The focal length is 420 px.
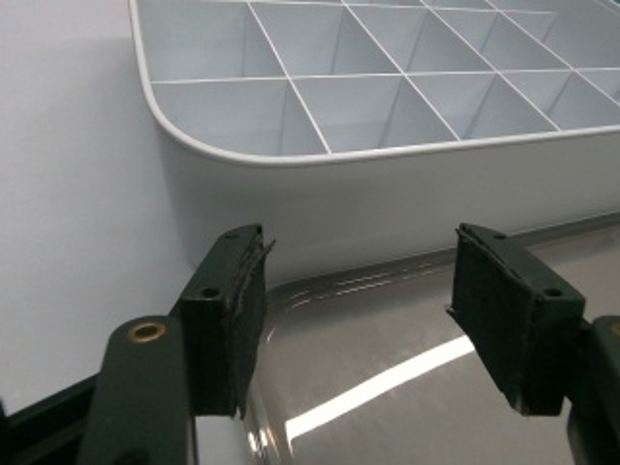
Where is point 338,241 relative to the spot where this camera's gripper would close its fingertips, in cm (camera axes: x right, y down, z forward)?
(0.0, -0.4, 5.4)

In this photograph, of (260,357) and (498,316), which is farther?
(260,357)

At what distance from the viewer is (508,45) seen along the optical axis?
0.958 feet

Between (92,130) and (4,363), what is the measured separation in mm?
131

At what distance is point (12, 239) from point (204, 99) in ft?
0.331

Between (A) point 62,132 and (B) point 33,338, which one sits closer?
(B) point 33,338

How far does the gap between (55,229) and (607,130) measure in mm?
236

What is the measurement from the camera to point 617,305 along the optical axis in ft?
0.691

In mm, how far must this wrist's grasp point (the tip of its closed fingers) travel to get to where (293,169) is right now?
33

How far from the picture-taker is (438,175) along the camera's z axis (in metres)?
0.151

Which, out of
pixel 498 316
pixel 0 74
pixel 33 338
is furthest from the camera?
pixel 0 74

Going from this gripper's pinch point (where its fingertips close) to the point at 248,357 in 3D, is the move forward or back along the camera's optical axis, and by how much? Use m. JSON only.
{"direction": "back", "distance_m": 0.029}

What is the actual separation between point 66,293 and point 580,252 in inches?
10.03

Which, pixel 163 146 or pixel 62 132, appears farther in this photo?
pixel 62 132

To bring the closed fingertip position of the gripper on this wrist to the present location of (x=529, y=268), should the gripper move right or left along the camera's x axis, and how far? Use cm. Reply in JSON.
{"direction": "right", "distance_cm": 3.0}

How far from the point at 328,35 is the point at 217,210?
17.7 centimetres

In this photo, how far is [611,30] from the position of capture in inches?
11.12

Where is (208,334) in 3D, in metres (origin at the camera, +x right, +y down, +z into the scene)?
(-0.017, 0.017, 0.071)

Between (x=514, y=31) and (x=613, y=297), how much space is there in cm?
18.7

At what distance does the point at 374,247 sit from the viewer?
0.182 metres

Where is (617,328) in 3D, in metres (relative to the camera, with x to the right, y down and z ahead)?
(0.048, 0.015, 0.065)

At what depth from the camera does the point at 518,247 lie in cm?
8.7

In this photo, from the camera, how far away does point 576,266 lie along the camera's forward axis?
22.3 cm

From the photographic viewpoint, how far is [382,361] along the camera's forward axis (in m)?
0.170

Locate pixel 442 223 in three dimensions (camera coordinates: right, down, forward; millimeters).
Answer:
(58, -4, 184)

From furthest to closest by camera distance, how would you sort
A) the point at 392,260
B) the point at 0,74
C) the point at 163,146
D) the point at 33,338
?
1. the point at 0,74
2. the point at 392,260
3. the point at 33,338
4. the point at 163,146

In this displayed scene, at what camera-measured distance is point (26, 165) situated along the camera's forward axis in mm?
207
